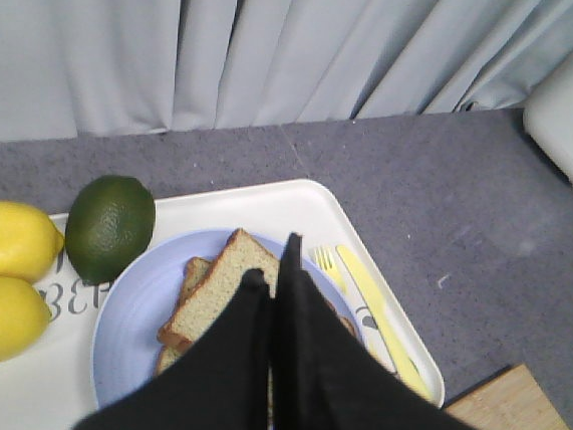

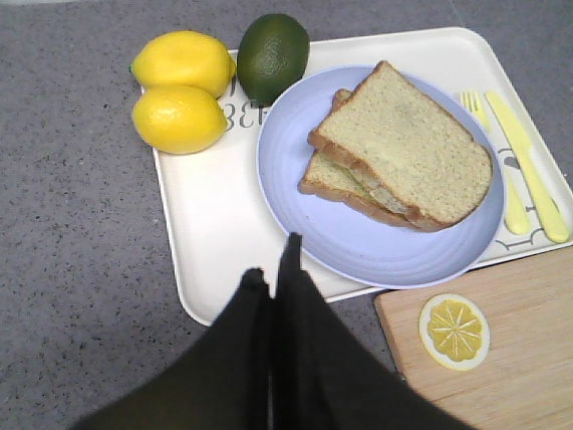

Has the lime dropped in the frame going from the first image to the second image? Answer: No.
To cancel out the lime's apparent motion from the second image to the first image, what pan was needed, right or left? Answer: Left.
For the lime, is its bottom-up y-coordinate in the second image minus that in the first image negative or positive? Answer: Positive.
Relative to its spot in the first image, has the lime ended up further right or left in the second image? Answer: Right.
